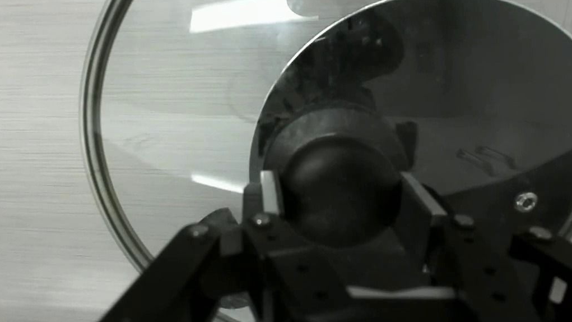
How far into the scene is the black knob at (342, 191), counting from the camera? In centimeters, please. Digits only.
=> 15.5
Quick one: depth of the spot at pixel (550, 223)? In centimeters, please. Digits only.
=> 21.1
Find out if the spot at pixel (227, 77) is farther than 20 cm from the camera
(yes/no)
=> Yes.
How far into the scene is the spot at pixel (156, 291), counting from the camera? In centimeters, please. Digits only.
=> 9.3
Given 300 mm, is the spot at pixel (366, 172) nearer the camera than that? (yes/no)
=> Yes.
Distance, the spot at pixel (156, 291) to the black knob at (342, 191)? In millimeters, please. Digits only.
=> 82
